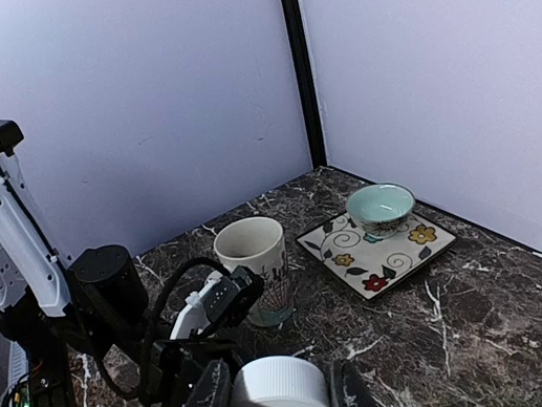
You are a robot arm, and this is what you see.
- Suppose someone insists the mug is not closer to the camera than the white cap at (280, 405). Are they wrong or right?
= right
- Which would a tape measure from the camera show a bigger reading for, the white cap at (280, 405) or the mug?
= the mug
